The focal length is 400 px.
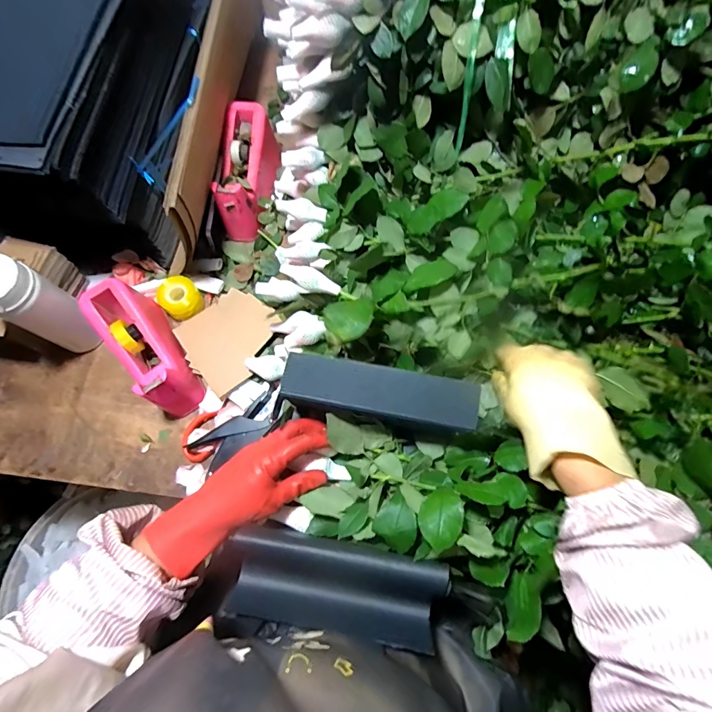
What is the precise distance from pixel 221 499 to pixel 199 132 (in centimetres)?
49.5

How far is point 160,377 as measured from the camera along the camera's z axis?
53.4 cm

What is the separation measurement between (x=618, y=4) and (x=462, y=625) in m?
0.754

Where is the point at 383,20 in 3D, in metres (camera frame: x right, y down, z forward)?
(0.033, -0.392, 0.468)

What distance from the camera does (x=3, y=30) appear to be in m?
0.644

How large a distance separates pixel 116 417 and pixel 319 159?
50.5 cm

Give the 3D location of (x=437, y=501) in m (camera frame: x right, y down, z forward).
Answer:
(0.081, 0.144, 0.396)

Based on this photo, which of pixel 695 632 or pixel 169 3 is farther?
pixel 169 3

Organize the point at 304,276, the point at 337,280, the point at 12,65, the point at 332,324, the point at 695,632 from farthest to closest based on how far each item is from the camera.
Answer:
1. the point at 12,65
2. the point at 337,280
3. the point at 304,276
4. the point at 332,324
5. the point at 695,632

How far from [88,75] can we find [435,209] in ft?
1.489

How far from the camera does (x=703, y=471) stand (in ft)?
1.346

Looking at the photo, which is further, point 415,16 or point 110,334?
point 110,334

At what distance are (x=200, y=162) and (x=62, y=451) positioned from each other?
478 mm

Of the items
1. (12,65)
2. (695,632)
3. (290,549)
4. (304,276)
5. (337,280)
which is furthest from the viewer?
(12,65)

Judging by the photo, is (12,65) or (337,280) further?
(12,65)

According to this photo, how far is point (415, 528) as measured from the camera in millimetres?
393

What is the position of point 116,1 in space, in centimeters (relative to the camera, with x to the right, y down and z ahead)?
(-30.1, -44.6, 50.3)

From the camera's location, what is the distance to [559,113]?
52.5 cm

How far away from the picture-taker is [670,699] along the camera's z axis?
0.258 metres

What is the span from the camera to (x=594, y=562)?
0.328m

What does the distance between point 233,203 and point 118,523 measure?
0.473 m

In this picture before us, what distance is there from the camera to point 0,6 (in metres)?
0.624

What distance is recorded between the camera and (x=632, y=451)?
0.488m
